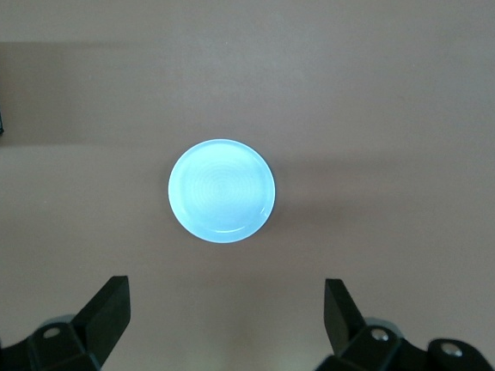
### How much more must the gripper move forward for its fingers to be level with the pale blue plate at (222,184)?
0.426 meters or so.

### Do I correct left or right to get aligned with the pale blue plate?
The pale blue plate? left.

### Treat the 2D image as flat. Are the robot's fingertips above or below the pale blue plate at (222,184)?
In the 2D image, the robot's fingertips are below the pale blue plate at (222,184).

